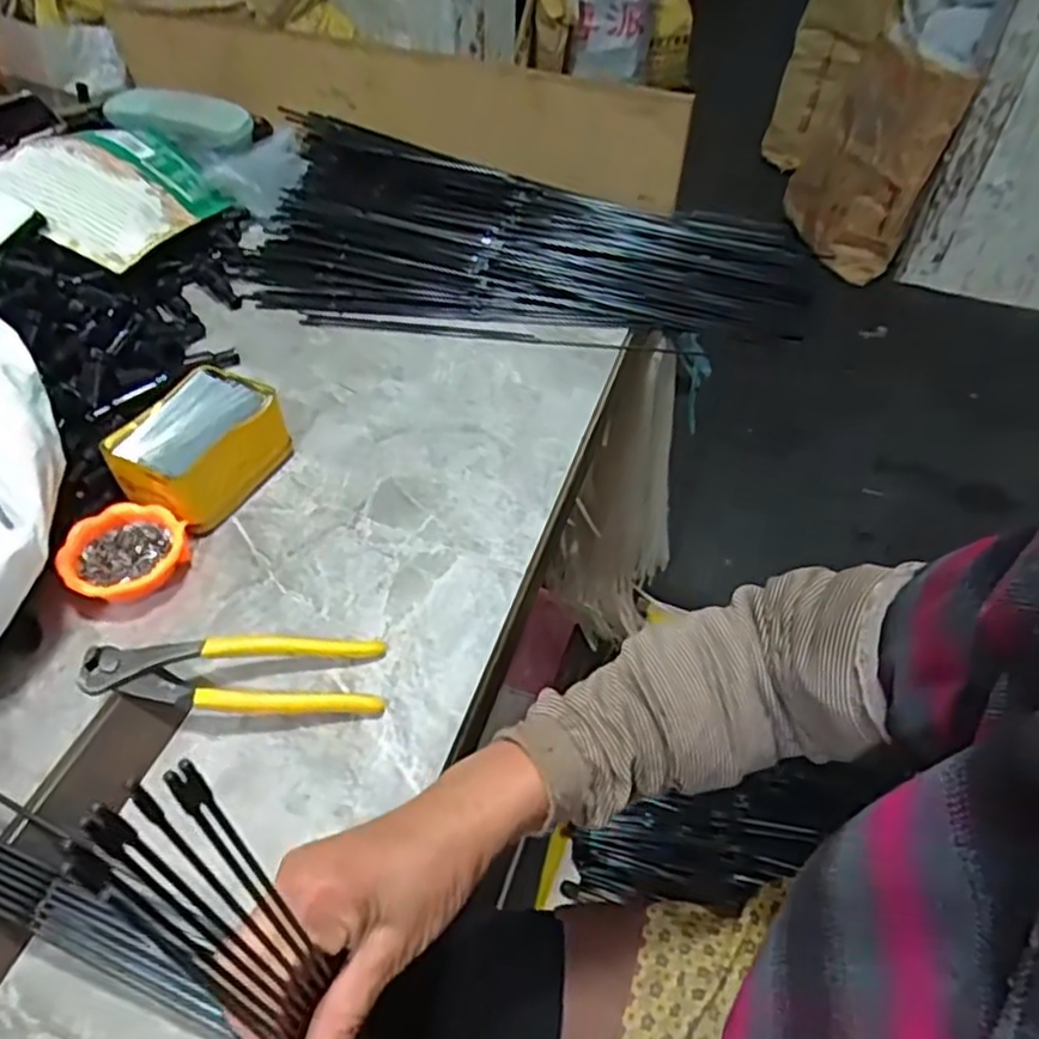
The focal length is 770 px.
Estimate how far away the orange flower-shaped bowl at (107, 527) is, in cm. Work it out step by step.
Opposite edges: (54, 557), (191, 556)
Real size across the view ≈ 9.2 cm
Size in pixels = √((191 - 54)² + (557 - 556)²) = 137 px
Depth = focal length · real size / size in pixels = 770 · 9.2 / 137 = 51.7 cm
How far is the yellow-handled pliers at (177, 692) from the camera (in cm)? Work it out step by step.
Opposite edges: (89, 650), (384, 656)
Real size across the view ≈ 17.2 cm
Size in pixels = √((384 - 89)² + (656 - 650)²) = 295 px
Depth = focal length · real size / size in pixels = 770 · 17.2 / 295 = 44.9 cm
